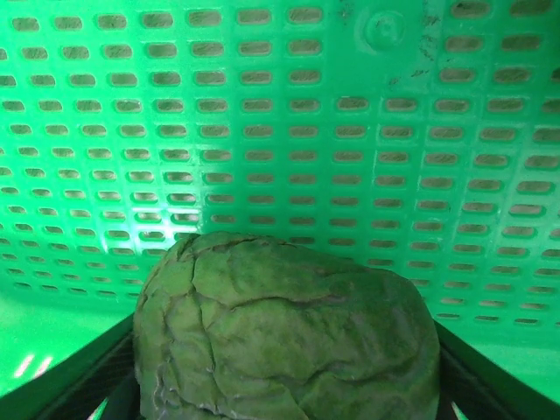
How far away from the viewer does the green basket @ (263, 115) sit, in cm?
8.8
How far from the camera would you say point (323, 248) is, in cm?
10.3
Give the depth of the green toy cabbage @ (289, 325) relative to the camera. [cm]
7.4
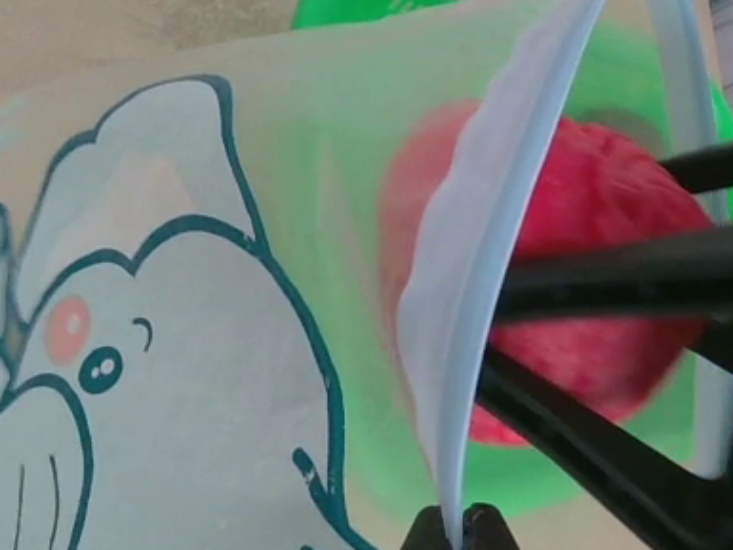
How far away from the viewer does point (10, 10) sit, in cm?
33.9
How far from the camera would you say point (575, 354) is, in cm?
14.3
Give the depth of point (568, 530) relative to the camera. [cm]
48.6
